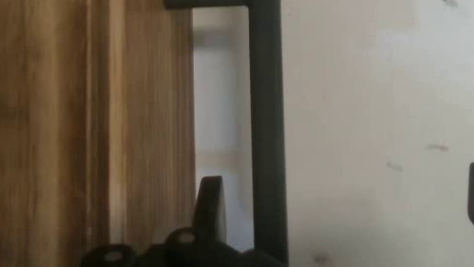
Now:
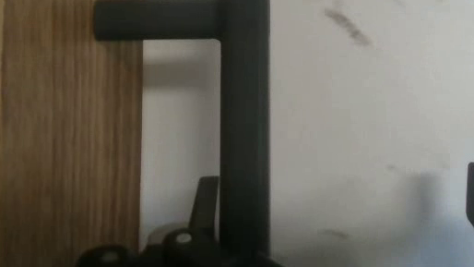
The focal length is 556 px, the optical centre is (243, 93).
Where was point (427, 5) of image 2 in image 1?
out of view
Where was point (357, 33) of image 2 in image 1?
out of view
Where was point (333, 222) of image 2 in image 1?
[433, 139]
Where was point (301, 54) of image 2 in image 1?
[403, 15]
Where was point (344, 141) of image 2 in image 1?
[440, 79]
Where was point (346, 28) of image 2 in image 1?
out of view
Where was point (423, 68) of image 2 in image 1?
out of view
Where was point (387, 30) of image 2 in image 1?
out of view
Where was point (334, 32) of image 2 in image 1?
out of view
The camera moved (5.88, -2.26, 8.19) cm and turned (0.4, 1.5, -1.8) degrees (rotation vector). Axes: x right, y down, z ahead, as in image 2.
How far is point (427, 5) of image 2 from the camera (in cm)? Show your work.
Same point in image 1: out of view, so can't triangulate
Depth ≈ 23.4 cm
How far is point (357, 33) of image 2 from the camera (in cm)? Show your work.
Same point in image 1: out of view, so can't triangulate
Depth ≈ 23.6 cm
